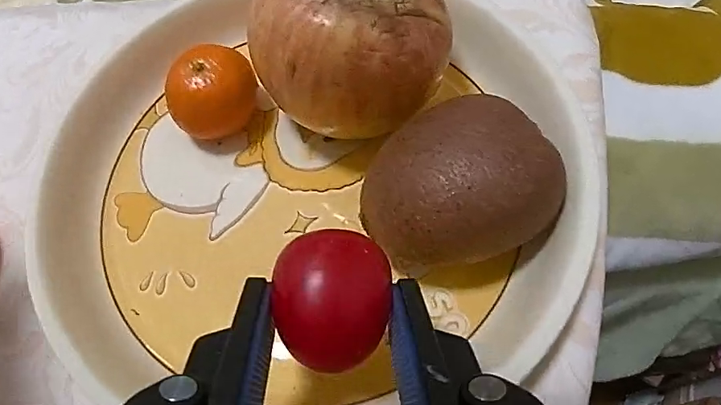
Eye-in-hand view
To separate the small red fruit seen at (331, 298) from the kiwi by inserting the gripper between them, on which side of the kiwi does it enter in the image, right or left? Left.
Measured horizontally, which side edge of the photo is a shorter distance from the small mandarin seen at (211, 92): left or right? Left.
Which one, the small mandarin seen at (211, 92) or the kiwi, is not the rightmost of the two? The small mandarin.
With fake shallow focus locked on the nearest part of the scene, which of the small mandarin seen at (211, 92) or the small red fruit seen at (331, 298) would look crisper? The small red fruit.
With scissors working down from the picture's top, which of the small red fruit seen at (331, 298) or the apple do they reach first? The apple.
